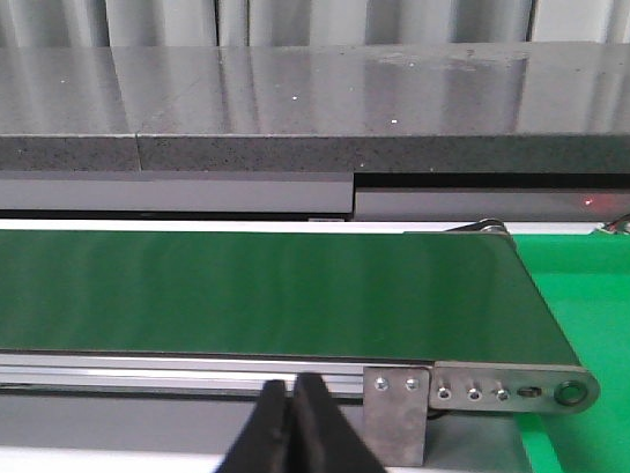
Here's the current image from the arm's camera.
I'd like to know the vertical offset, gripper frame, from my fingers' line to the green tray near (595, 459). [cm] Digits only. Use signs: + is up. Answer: -13.6
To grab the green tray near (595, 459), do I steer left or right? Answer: right
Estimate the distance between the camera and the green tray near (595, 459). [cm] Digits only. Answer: 31.0
